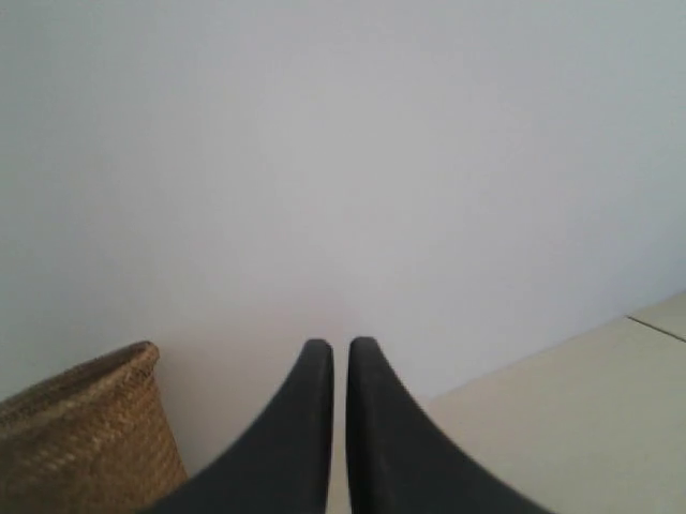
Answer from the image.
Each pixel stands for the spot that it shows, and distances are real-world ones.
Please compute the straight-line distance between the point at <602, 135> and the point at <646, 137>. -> Approx. 6.2 cm.
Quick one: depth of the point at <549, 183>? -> Approx. 69.6 cm.
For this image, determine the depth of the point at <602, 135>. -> Approx. 69.0 cm.
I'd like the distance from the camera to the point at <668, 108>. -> Approx. 69.2 cm.
